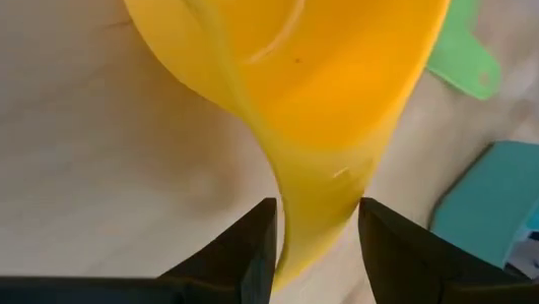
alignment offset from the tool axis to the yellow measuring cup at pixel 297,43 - Left: 0.01 metres, up: 0.05 metres.
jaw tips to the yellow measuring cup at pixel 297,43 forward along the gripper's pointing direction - 0.02 metres.
